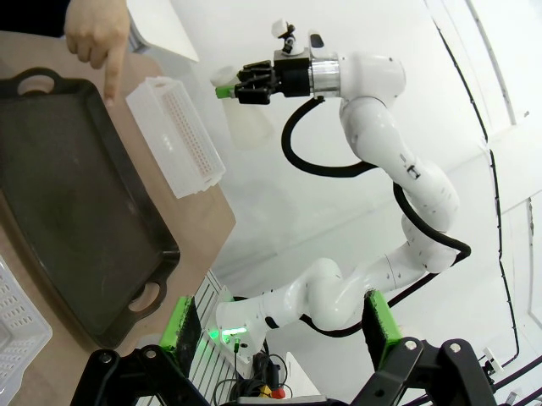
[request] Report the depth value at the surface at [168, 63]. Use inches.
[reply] 51.2 inches
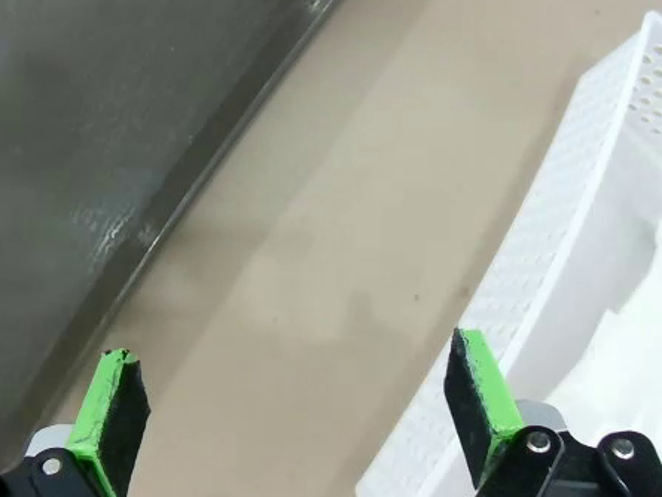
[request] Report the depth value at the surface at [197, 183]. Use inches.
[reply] 9.4 inches
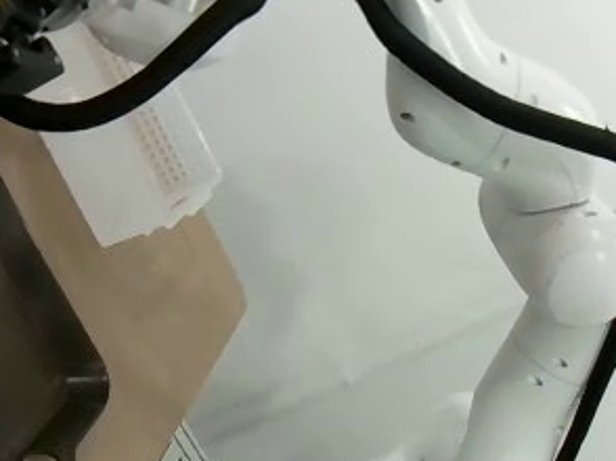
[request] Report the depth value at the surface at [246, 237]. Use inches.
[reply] 64.2 inches
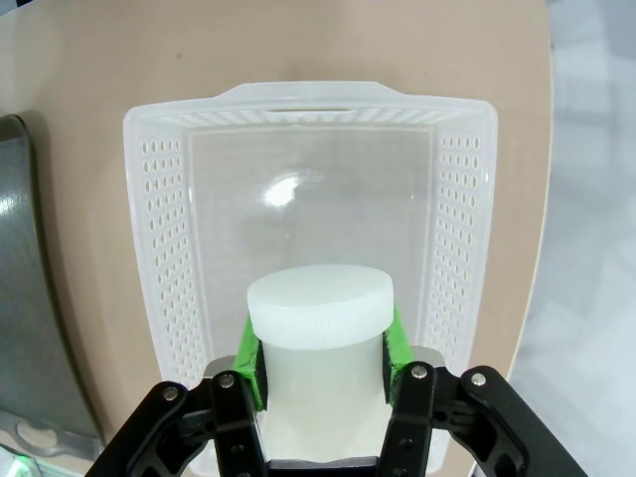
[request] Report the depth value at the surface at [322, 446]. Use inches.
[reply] 4.8 inches
